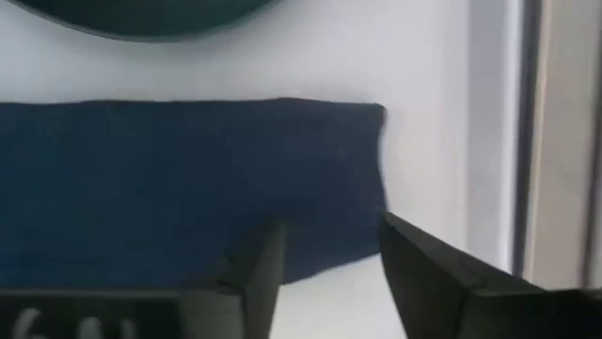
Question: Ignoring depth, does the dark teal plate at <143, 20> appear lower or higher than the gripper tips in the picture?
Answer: higher

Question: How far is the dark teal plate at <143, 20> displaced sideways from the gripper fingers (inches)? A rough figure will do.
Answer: left 3

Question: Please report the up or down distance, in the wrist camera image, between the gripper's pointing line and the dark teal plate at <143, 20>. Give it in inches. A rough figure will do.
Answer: up 3

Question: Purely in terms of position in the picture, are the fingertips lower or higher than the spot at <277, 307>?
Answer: higher

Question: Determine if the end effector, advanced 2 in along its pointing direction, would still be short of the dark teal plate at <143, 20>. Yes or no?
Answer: yes

